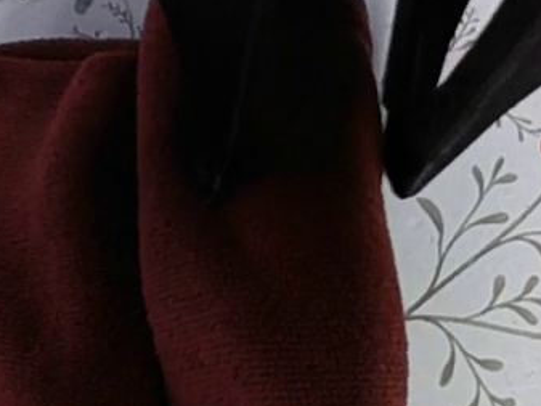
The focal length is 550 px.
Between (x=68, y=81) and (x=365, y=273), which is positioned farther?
(x=68, y=81)

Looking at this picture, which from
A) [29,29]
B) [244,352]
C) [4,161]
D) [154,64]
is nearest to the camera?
[244,352]

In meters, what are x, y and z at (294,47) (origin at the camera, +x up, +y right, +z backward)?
(0.034, 0.005, -0.116)

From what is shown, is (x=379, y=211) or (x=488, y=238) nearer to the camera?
(x=379, y=211)

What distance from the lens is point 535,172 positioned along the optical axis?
136mm

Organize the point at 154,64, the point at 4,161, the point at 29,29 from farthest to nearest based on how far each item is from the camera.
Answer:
1. the point at 29,29
2. the point at 4,161
3. the point at 154,64

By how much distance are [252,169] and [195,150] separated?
0.011 m

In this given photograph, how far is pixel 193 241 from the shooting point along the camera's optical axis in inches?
3.83

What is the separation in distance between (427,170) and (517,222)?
43 millimetres

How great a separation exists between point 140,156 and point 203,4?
0.174 ft

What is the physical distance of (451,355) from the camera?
0.122 m

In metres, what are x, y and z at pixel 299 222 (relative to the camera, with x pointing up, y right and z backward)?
(-0.003, 0.005, -0.097)

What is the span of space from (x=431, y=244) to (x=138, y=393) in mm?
78

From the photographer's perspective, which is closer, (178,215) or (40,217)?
(178,215)

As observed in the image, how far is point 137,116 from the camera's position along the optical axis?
11.5 cm

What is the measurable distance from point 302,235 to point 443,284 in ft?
0.166

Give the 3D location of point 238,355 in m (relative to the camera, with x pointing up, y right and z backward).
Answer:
(-0.025, -0.005, -0.086)

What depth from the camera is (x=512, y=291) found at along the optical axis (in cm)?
12.6

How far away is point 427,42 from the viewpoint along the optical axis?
0.110 meters

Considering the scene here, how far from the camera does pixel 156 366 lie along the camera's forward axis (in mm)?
108

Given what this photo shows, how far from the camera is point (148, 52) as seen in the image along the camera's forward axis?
116 mm

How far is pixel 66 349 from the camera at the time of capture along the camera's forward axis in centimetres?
10.9

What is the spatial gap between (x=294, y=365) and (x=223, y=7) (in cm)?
5.5
